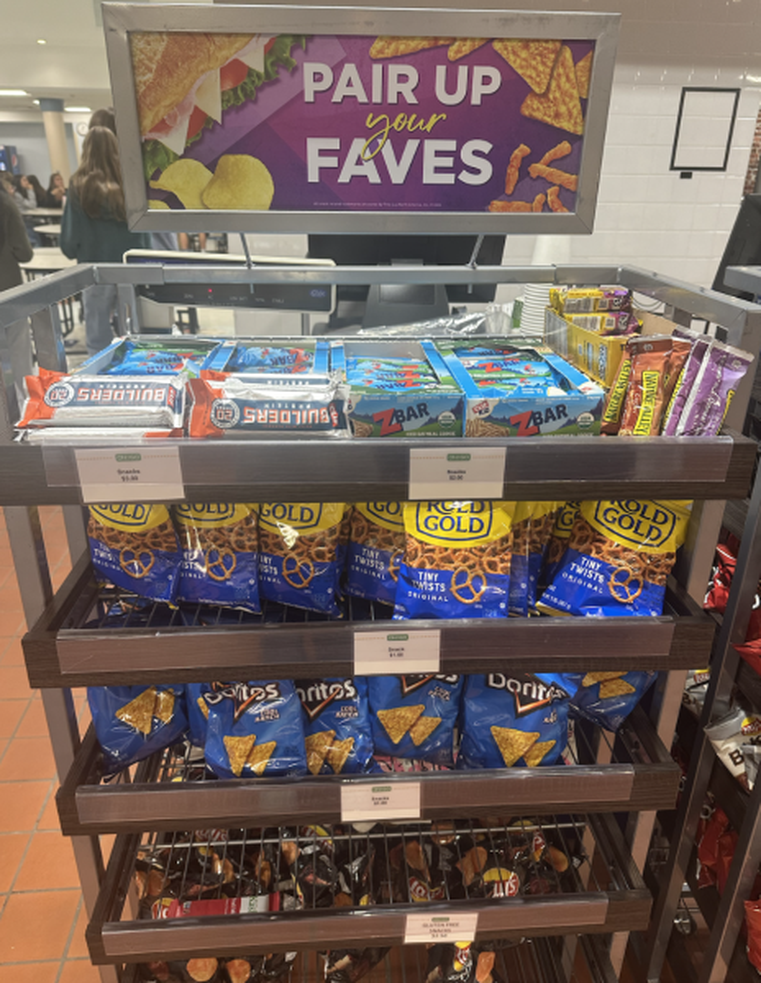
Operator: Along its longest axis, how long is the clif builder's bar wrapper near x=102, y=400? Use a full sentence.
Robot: Measured end to end, the clif builder's bar wrapper near x=102, y=400 is approximately 16.0 cm.
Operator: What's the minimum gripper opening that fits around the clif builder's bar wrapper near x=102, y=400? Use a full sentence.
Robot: The real-world width of the clif builder's bar wrapper near x=102, y=400 is close to 5.0 cm.
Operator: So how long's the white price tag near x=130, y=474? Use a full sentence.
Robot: A ruler laid along the white price tag near x=130, y=474 would read about 10.0 cm.
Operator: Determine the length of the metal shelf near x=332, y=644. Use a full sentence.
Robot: The true length of the metal shelf near x=332, y=644, not its pixel size, is 73.8 cm.
